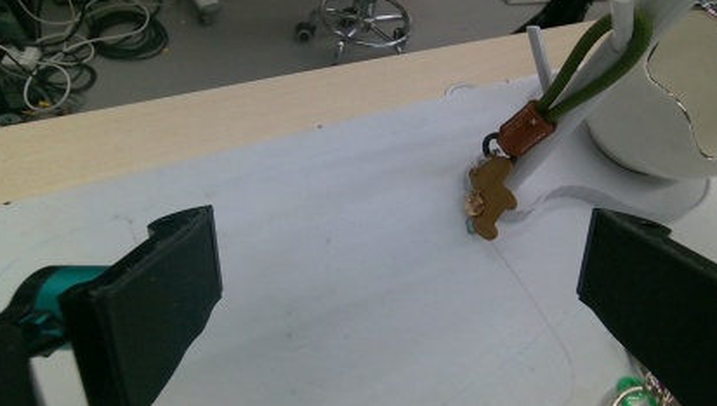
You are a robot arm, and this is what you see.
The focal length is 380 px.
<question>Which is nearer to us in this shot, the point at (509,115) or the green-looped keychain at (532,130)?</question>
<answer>Should be the green-looped keychain at (532,130).</answer>
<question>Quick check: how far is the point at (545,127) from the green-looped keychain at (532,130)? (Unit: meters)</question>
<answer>approx 0.008 m</answer>
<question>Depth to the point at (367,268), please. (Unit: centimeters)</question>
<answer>I'd say 24.0 cm.</answer>
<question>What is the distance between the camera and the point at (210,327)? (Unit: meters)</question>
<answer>Approximately 0.205 m.</answer>
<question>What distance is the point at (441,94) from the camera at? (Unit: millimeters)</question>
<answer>I'd estimate 369 mm.</answer>
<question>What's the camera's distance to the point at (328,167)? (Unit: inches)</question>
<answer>10.8 in.</answer>
